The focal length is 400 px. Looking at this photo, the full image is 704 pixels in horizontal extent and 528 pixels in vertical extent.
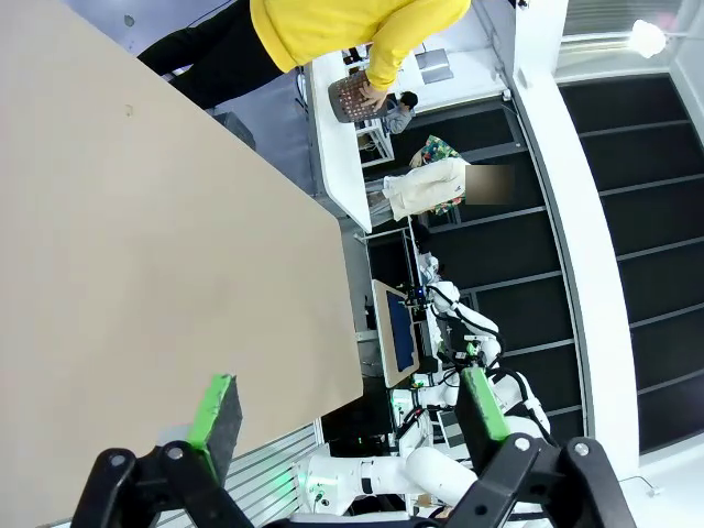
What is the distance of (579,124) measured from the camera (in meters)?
3.641

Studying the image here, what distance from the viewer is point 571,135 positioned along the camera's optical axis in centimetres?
364.4

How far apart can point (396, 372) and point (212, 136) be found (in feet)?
5.912

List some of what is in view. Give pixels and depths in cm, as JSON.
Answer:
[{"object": "beige flat table", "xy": [164, 220], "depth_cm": 51.5}]

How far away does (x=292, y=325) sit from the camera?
0.844m

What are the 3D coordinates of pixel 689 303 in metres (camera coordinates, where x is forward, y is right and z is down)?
(3.026, 3.447, 0.331)

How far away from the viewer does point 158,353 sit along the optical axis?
460 millimetres

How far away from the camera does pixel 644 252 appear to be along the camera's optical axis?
326.4 cm

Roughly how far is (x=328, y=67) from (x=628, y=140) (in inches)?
142.31

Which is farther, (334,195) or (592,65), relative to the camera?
(592,65)

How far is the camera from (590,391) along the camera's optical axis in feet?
10.851

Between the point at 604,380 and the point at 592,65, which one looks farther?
the point at 592,65

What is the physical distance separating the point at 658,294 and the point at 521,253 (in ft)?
5.074

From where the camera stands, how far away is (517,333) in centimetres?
376.7

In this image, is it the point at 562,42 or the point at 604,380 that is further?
the point at 562,42

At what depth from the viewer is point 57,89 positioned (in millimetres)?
341

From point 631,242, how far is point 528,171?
4.408ft

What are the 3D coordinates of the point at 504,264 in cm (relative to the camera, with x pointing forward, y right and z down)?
(389.7, 156.6, -6.2)
